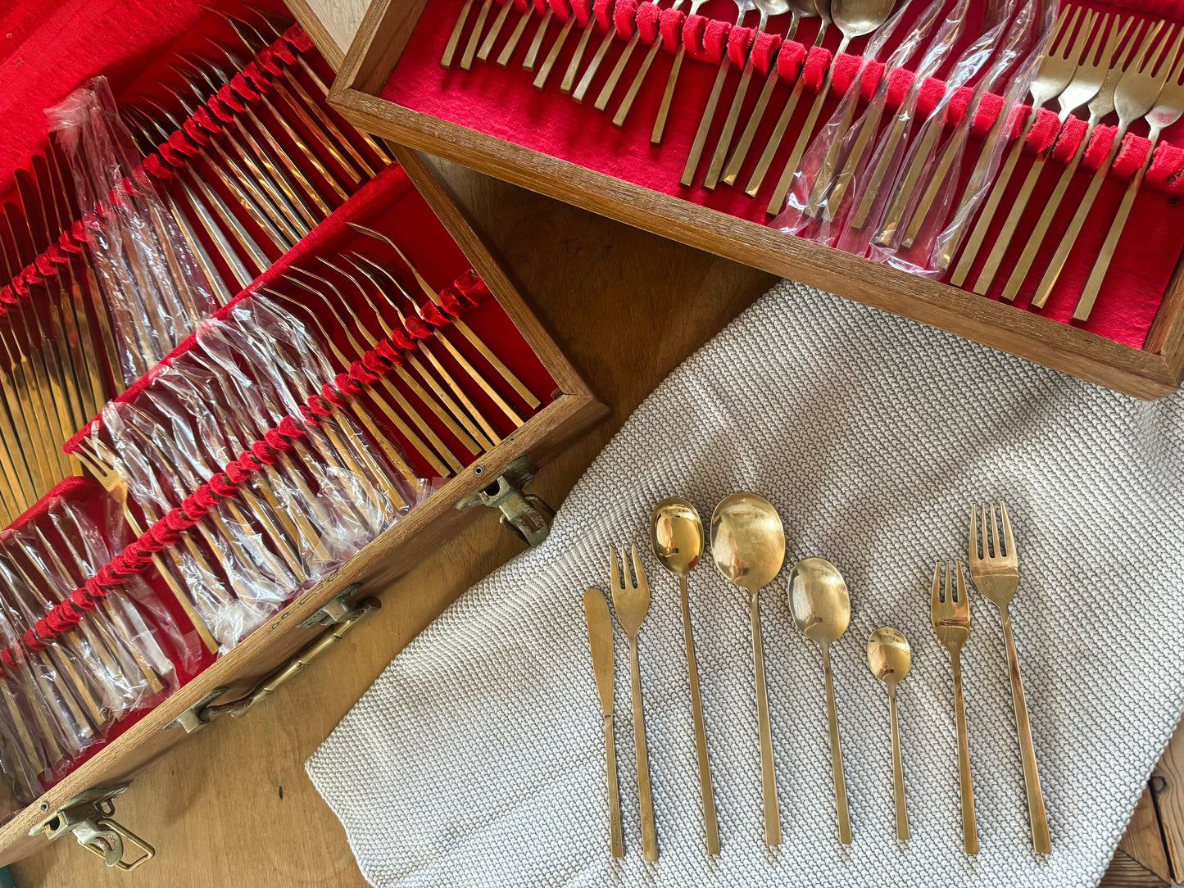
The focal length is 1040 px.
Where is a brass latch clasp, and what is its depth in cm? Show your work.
Location: (97, 828)
Endpoints: (57, 810), (156, 855)
Span in the image = √((156 − 57)² + (855 − 810)²) = 109 px
Physical span ≈ 6.5 cm
Depth = focal length × physical span ÷ span in the image = 1040 × 6.5 ÷ 109 = 62.0 cm
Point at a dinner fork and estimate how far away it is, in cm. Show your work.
Location: (1002, 592)
Endpoints: (985, 507), (1045, 853)
Span in the image = √((1045 − 985)² + (853 − 507)²) = 351 px
Physical span ≈ 18.7 cm
Depth = focal length × physical span ÷ span in the image = 1040 × 18.7 ÷ 351 = 55.4 cm
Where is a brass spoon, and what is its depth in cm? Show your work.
Location: (682, 560)
Endpoints: (672, 500), (714, 851)
Span in the image = √((714 − 672)² + (851 − 500)²) = 354 px
Physical span ≈ 20.1 cm
Depth = focal length × physical span ÷ span in the image = 1040 × 20.1 ÷ 354 = 59.1 cm
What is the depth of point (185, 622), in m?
0.650
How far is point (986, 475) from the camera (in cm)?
56.8
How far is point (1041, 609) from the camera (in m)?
0.557
